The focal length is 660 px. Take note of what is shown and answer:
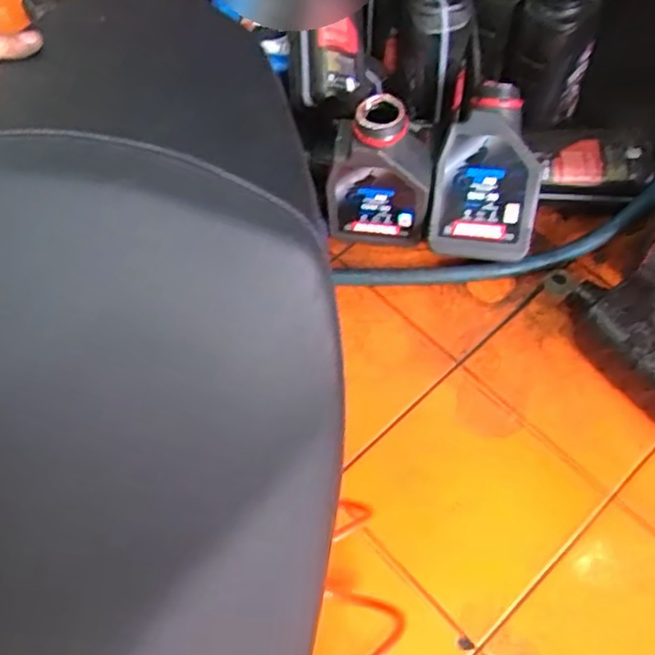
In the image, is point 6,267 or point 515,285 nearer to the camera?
point 6,267

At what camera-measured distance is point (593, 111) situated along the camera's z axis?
2.650ft

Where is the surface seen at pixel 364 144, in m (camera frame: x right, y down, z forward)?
(0.037, -0.181, 0.648)

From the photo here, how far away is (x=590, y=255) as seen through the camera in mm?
728

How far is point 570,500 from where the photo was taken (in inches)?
24.99

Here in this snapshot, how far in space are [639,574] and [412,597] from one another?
0.209 meters

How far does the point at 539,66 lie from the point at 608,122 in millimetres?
194

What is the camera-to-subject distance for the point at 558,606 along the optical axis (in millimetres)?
594

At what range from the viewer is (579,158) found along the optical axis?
0.736m

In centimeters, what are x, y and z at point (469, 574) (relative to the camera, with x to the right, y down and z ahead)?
(13.4, 23.3, 61.9)

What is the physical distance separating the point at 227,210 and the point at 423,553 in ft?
1.283

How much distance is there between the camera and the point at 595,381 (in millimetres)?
682

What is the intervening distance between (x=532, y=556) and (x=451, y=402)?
0.170 metres

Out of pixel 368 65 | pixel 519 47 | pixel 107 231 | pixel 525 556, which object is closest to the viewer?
pixel 107 231

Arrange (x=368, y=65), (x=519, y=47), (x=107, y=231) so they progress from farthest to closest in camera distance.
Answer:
(x=368, y=65) > (x=519, y=47) > (x=107, y=231)

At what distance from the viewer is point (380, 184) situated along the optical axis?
69.3 centimetres

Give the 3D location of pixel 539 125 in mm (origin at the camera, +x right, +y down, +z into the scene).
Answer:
(253, -240, 783)

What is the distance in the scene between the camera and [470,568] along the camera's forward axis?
62.2 cm

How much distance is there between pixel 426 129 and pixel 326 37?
0.150 metres

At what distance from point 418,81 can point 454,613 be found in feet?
1.844

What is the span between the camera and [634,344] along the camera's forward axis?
632 mm

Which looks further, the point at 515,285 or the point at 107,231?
the point at 515,285

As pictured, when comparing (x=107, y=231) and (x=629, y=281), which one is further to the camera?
(x=629, y=281)
